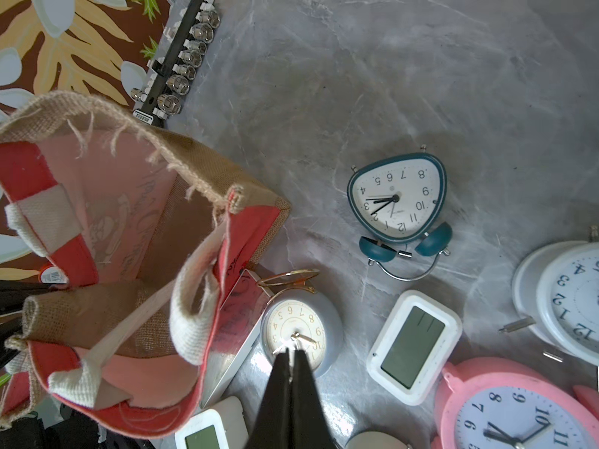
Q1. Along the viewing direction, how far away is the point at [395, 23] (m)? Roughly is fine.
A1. 0.33 m

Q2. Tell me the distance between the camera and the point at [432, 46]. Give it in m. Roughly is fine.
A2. 0.31 m

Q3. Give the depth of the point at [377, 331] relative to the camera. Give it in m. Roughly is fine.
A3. 0.28 m

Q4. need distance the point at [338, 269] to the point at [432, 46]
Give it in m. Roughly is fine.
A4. 0.27 m

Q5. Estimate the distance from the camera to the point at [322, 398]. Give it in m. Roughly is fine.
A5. 0.28 m

